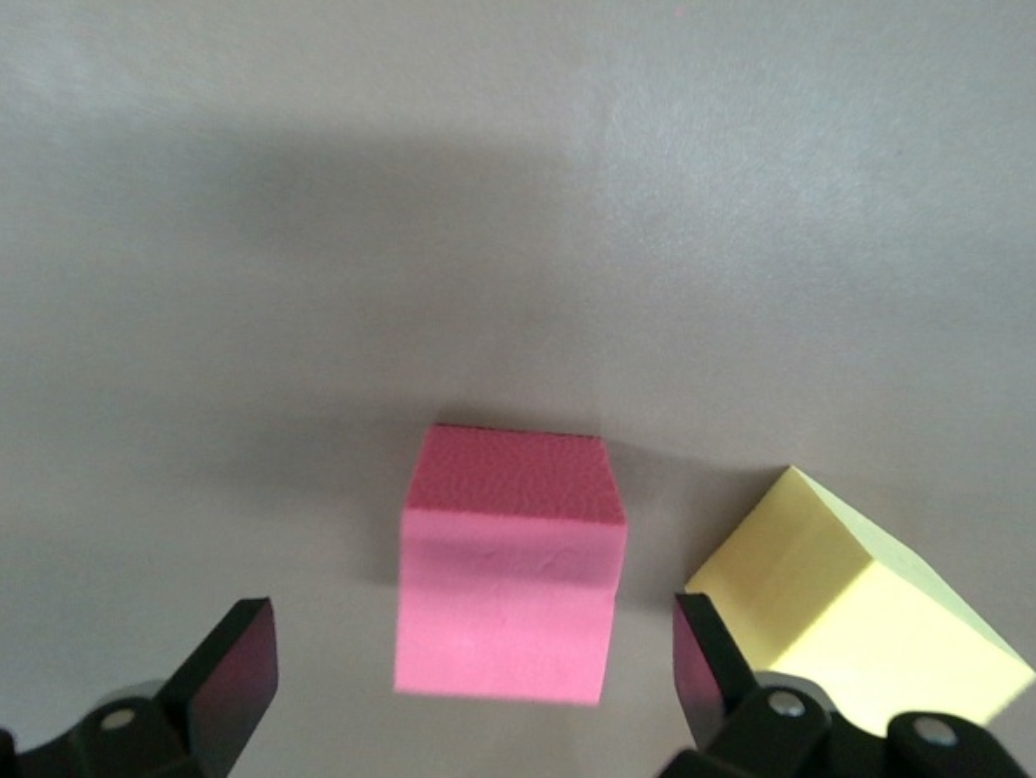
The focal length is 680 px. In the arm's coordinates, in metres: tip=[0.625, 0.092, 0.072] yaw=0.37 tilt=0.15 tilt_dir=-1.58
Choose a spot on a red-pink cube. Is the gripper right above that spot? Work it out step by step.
Red-pink cube: at (512, 534)
Going straight down, the gripper lands at: (483, 562)
Error right in the picture ≈ 0.008 m
Error up in the picture ≈ 0.009 m
Picture right, in the arm's axes = (cos(yaw), sin(yaw)) = (cos(0.37), sin(0.37)) = (0.932, 0.362)
Picture up, in the arm's axes = (-sin(yaw), cos(yaw)) = (-0.362, 0.932)
Move = error right * picture right + error up * picture up = 0.008 * (0.932, 0.362) + 0.009 * (-0.362, 0.932) = (0.004, 0.011) m
New position = tip + move = (0.625, 0.092) + (0.004, 0.011) = (0.629, 0.103) m
Distance to move = sqrt(0.004^2 + 0.011^2) = 0.012 m
Lined up (within 0.02 m)? 0.012 < 0.02, so yes
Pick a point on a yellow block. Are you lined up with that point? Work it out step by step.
Yellow block: at (823, 602)
Going straight down, the gripper lands at: (483, 562)
Error right in the picture ≈ 0.093 m
Error up in the picture ≈ -0.014 m
Picture right, in the arm's axes = (cos(yaw), sin(yaw)) = (cos(0.37), sin(0.37)) = (0.932, 0.362)
Picture up, in the arm's axes = (-sin(yaw), cos(yaw)) = (-0.362, 0.932)
Move = error right * picture right + error up * picture up = 0.093 * (0.932, 0.362) + (-0.014) * (-0.362, 0.932) = (0.092, 0.021) m
New position = tip + move = (0.625, 0.092) + (0.092, 0.021) = (0.717, 0.113) m
Distance to move = sqrt(0.092^2 + 0.021^2) = 0.094 m
Lined up (within 0.02 m)? 0.094 >= 0.02, so no
